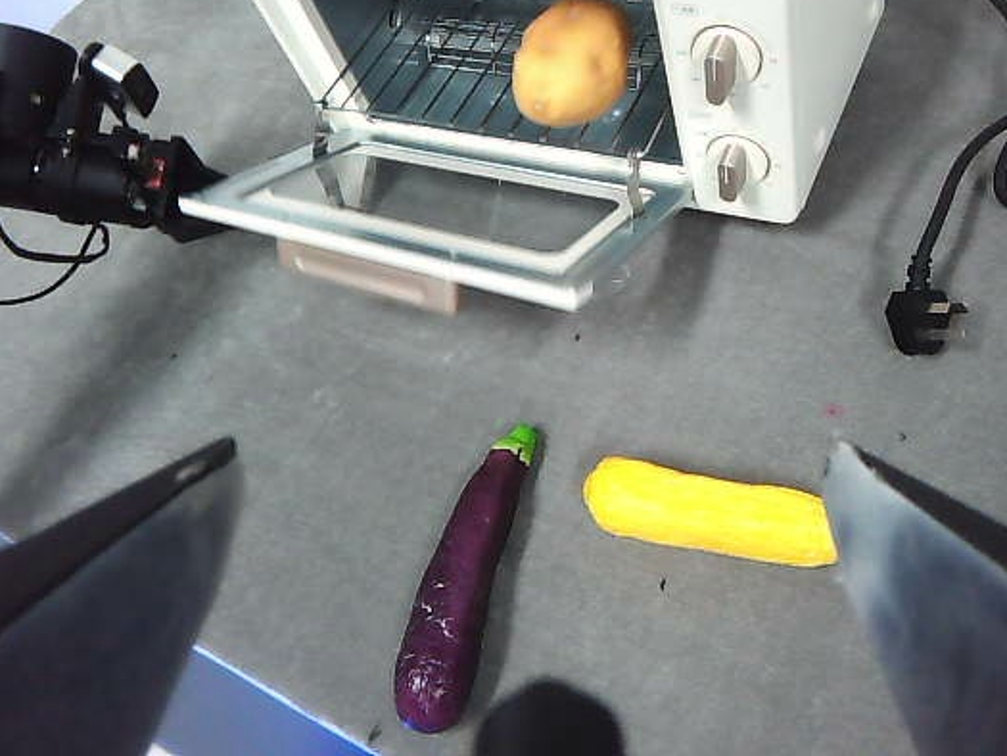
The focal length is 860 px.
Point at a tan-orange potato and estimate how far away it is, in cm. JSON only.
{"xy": [572, 60], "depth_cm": 48.9}
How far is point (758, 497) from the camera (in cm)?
41.9
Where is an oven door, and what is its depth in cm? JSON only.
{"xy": [426, 210], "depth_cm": 64.9}
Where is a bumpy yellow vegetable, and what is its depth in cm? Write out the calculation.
Location: (712, 511)
Endpoints: (705, 551), (718, 477)
Size in the image = sqrt((718 - 705)**2 + (551 - 477)**2) = 75 px
True size ~ 3.6 cm
Depth = focal length * true size / size in the image = 860 * 3.6 / 75 = 41.3 cm
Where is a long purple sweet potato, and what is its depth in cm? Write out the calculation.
Location: (465, 572)
Endpoints: (429, 565), (493, 584)
Size in the image = sqrt((493 - 429)**2 + (584 - 565)**2) = 67 px
True size ~ 3.4 cm
Depth = focal length * true size / size in the image = 860 * 3.4 / 67 = 43.6 cm
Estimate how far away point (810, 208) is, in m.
0.560
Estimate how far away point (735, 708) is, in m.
0.398
